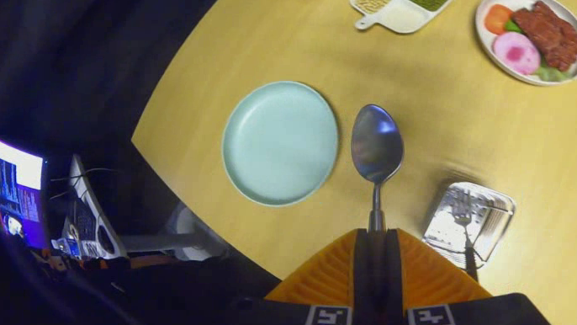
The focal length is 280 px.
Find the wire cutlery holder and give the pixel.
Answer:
(467, 219)

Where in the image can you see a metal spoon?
(377, 144)

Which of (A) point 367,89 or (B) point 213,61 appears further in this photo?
(B) point 213,61

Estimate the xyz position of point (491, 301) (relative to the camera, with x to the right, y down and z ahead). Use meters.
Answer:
(0.054, 0.052, 0.056)

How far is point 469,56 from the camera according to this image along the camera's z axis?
0.31 m

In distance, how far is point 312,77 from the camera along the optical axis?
1.420 ft

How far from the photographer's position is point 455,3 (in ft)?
1.07

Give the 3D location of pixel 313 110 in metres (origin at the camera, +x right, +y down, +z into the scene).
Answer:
(0.036, -0.090, 0.413)

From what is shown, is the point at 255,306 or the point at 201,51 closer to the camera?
the point at 255,306

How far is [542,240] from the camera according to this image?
234 millimetres

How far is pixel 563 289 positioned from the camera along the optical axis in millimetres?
200

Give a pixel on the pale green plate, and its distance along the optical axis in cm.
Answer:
(279, 141), 44.1 cm

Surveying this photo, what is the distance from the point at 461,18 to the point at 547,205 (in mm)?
365

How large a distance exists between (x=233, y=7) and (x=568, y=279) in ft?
2.96

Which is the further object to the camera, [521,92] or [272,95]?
[272,95]

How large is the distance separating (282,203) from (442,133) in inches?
10.13

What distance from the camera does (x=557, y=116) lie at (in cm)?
23.7

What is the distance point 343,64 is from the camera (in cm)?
40.9

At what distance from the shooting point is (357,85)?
392 mm

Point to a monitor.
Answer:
(14,188)

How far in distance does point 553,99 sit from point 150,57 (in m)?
1.16
